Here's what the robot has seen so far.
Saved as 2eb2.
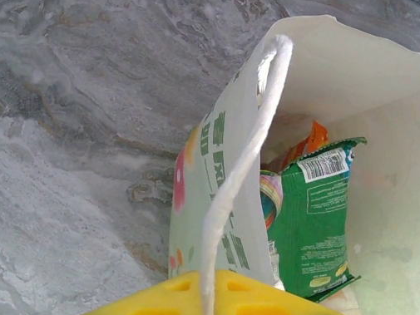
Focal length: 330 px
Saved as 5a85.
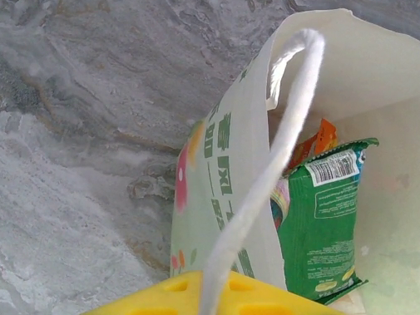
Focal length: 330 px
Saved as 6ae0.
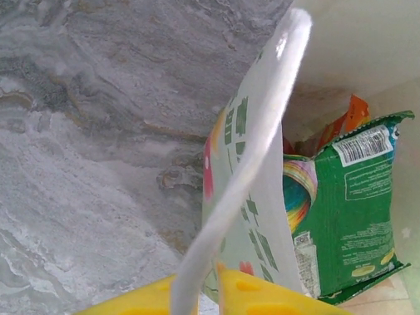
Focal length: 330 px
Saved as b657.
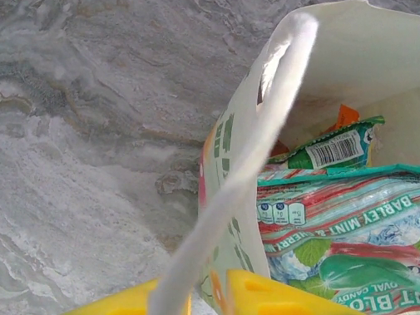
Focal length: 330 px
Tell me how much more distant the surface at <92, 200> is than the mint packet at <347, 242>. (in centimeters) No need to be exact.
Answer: 17
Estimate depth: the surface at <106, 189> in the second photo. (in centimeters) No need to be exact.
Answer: 34
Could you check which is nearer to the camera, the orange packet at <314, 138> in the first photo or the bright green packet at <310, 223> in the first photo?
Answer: bright green packet
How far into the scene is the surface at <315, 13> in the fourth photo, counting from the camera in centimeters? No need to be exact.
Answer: 14
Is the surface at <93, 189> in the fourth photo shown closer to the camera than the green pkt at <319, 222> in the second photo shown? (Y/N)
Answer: N
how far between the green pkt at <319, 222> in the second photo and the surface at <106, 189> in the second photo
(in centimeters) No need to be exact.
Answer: 22
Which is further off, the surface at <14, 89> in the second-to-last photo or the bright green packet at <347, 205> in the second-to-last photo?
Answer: surface at <14, 89> in the second-to-last photo
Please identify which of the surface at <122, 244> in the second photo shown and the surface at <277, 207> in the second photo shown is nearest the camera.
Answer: surface at <277, 207> in the second photo shown
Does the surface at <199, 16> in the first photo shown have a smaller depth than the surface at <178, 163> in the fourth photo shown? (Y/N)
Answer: N
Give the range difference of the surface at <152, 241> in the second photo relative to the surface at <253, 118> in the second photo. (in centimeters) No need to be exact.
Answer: 21
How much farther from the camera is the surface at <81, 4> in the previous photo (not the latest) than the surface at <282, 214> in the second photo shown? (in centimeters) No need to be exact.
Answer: 16
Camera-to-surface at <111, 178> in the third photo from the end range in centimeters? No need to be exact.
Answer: 35
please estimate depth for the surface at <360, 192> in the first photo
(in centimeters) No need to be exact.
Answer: 29
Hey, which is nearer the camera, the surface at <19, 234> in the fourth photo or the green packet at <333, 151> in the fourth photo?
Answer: green packet at <333, 151> in the fourth photo
